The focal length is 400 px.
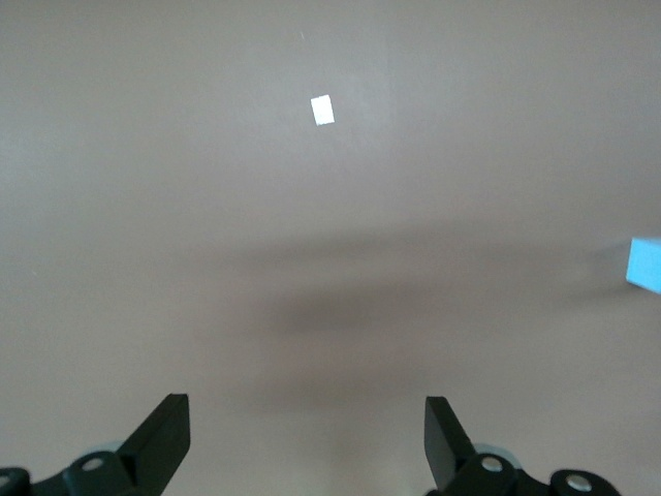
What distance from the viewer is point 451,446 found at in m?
0.115

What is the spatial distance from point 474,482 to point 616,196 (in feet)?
1.867

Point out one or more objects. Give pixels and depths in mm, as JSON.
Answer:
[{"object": "blue block", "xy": [644, 262], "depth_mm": 531}]

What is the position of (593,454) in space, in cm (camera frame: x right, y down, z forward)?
(41.3, 32.1, 63.1)

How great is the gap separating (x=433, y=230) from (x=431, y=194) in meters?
0.050

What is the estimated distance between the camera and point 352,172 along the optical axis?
1.741 ft

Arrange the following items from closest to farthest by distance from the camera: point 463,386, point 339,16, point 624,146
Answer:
point 339,16
point 624,146
point 463,386

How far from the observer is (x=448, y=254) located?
555 millimetres

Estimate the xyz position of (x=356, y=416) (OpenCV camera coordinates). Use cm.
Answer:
(3.6, 25.7, 62.3)

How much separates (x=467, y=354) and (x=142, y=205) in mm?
512

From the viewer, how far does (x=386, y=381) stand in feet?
1.988

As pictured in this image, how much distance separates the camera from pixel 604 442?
0.625m

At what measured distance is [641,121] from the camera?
0.506 metres

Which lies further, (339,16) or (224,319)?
(224,319)

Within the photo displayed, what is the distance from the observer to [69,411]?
0.632 metres

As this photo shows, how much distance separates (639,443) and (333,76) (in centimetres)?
72.0

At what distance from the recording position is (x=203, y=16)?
19.17 inches

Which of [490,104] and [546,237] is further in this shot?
[546,237]
